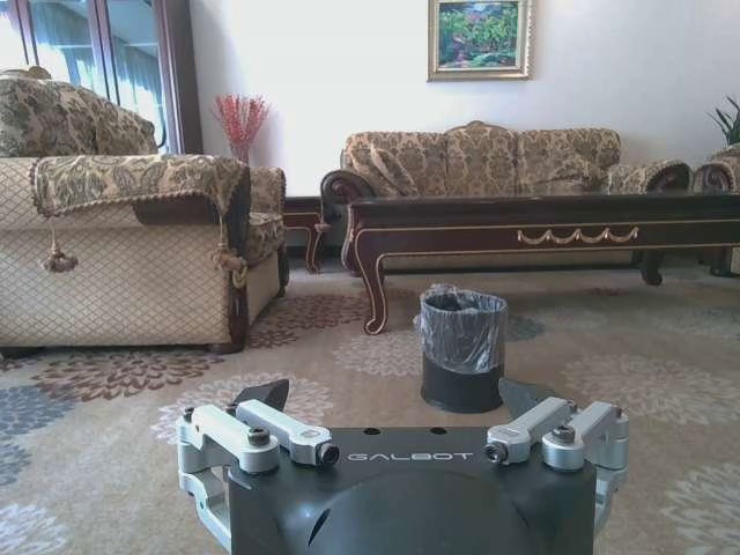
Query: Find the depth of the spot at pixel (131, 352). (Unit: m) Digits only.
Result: 1.60
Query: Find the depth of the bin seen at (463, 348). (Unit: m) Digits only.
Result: 1.10
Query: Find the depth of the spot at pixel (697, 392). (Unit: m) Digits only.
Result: 1.20
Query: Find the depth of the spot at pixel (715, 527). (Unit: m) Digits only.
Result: 0.73
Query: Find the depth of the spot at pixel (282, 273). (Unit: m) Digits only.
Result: 2.33
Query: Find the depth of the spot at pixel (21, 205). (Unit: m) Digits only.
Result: 1.31
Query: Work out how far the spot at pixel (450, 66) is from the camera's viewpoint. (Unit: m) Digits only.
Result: 3.47
